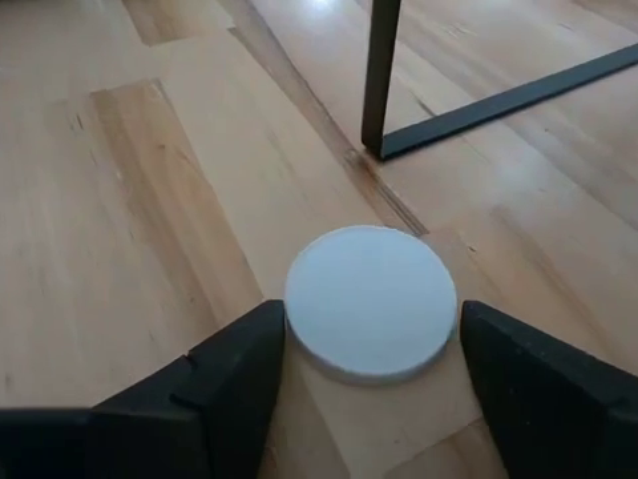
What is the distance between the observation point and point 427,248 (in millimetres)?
121

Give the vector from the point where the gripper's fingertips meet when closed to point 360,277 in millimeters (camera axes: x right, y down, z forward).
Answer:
(-4, -9, 7)

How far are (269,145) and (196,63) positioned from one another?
68mm

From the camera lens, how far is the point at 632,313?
113mm

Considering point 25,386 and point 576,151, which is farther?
point 576,151

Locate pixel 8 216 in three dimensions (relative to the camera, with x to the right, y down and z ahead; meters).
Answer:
(-0.098, -0.007, 0.139)

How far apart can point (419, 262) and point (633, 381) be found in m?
0.060

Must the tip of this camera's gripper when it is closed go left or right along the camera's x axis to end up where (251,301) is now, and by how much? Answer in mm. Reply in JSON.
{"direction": "left", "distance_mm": 33}

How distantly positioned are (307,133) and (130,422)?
135 millimetres

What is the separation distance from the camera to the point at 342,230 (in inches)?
5.05

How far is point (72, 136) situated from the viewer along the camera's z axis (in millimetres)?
164

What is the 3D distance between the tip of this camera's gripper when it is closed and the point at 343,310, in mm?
9

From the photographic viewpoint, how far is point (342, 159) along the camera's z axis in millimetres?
154

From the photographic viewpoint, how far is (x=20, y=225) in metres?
0.137

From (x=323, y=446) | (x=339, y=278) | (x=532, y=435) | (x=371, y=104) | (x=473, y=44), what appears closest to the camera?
(x=532, y=435)

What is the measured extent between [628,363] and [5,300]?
0.165 meters

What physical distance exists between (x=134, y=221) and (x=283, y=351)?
6.8cm

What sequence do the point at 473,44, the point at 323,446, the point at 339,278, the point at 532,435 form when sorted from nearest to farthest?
the point at 532,435 < the point at 323,446 < the point at 339,278 < the point at 473,44

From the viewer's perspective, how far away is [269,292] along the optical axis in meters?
0.120

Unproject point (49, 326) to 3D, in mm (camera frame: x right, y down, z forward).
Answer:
(-70, 23, 115)

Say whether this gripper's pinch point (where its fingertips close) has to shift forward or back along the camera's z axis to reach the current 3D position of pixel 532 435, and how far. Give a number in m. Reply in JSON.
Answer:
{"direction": "back", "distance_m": 0.035}

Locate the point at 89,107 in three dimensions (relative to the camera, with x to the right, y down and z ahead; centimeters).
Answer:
(-9.1, -5.3, 17.6)

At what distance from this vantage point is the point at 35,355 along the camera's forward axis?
110mm

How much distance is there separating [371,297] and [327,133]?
0.250ft

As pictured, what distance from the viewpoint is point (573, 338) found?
10.9 cm

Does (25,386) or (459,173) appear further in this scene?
(459,173)

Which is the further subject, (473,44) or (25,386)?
(473,44)
